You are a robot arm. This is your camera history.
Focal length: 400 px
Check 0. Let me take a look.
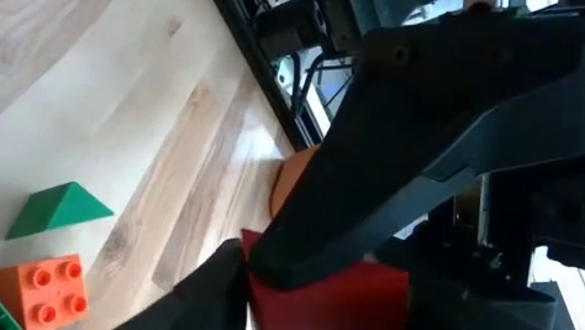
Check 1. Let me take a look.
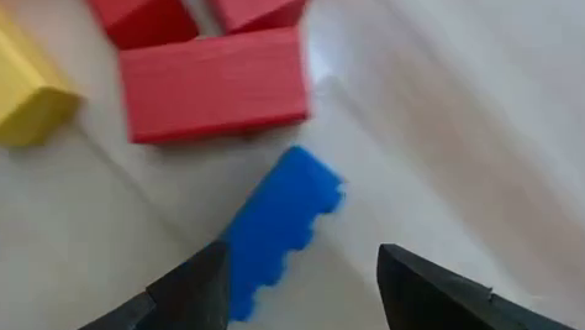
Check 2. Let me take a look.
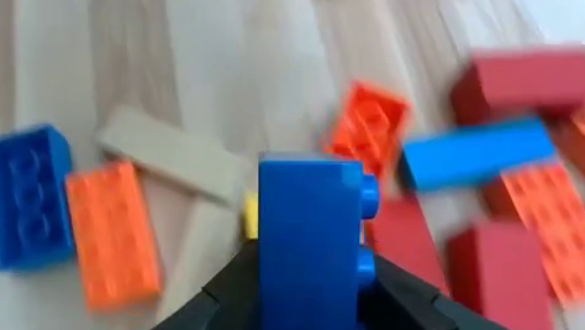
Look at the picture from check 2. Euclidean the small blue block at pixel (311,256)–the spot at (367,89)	14 cm
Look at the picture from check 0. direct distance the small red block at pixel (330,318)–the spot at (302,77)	47 cm
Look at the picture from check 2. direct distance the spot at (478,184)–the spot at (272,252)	17 cm
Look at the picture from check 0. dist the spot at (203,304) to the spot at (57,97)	20 cm
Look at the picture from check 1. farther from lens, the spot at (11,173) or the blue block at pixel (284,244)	the spot at (11,173)
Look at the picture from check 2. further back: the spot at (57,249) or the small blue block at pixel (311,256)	the spot at (57,249)
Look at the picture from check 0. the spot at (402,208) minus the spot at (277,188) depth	-37 cm
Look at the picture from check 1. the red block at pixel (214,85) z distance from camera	13 cm
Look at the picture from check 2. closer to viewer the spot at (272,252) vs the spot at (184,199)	the spot at (272,252)
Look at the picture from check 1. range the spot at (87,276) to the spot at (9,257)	3 cm
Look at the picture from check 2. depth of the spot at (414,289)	8 cm
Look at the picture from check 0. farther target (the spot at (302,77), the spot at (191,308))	the spot at (302,77)
